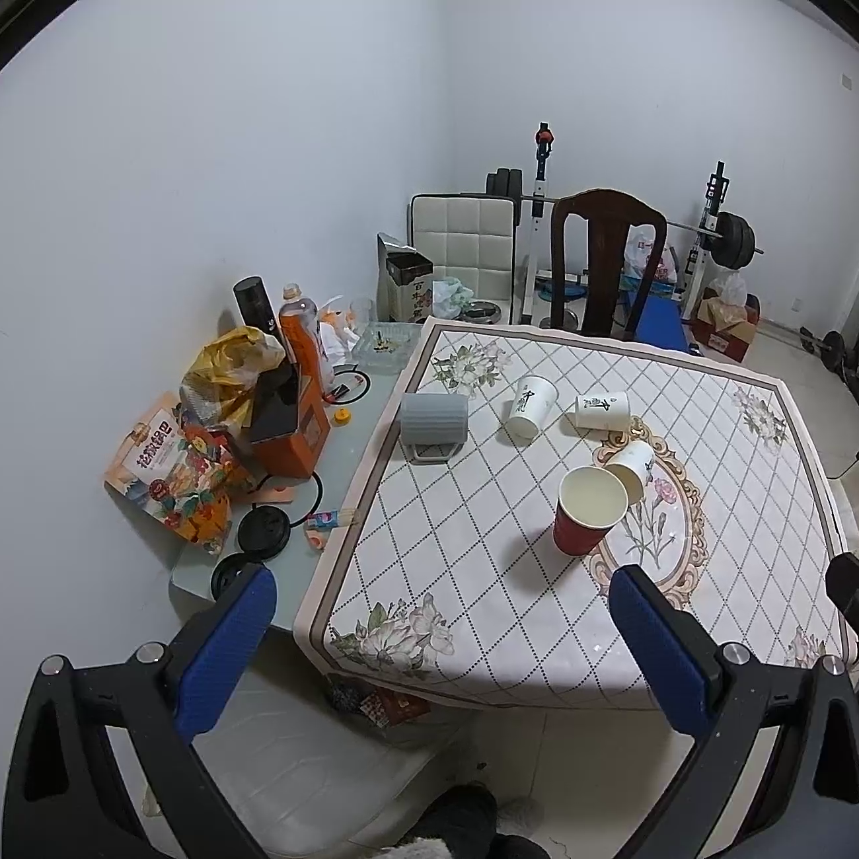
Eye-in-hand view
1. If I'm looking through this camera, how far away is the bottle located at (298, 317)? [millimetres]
626 millimetres
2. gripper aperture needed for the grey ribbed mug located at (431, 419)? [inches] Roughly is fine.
4 inches
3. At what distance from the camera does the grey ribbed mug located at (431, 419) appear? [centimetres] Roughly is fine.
61 centimetres
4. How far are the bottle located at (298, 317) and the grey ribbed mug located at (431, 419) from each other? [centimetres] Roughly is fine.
28 centimetres
